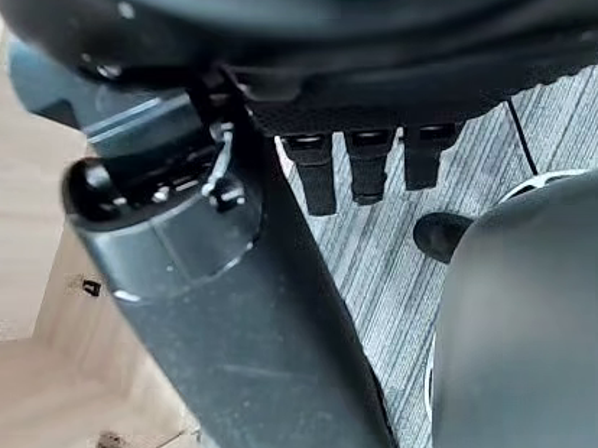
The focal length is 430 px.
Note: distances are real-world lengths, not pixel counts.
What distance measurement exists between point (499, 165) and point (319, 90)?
0.526 meters

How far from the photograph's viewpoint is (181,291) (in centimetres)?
6.4

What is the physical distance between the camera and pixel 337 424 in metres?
0.080

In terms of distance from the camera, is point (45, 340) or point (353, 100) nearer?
point (353, 100)

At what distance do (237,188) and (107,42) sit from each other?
24mm

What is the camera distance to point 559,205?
0.291 feet

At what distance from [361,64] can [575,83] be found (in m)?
0.564

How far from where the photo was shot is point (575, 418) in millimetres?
71

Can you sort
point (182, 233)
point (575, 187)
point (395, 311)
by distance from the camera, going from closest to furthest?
point (182, 233) < point (575, 187) < point (395, 311)

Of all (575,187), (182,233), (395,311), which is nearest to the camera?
(182,233)

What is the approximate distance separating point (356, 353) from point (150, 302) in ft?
0.135

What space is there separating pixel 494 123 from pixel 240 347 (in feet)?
1.779

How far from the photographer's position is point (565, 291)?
0.261ft

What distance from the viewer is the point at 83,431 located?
0.553 metres

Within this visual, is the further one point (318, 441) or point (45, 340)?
point (45, 340)

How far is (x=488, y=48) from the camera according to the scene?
0.176 feet

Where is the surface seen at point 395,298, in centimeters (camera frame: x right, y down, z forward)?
(13.0, 10.0, 57.5)

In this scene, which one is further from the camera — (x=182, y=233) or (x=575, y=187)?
(x=575, y=187)

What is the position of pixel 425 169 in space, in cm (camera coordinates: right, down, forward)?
(3.9, -1.6, 13.2)

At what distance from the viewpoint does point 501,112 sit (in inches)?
20.73

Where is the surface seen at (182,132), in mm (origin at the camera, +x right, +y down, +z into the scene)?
(-16, -13, 62)

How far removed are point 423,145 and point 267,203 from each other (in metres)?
0.059

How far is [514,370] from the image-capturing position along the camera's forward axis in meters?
0.083
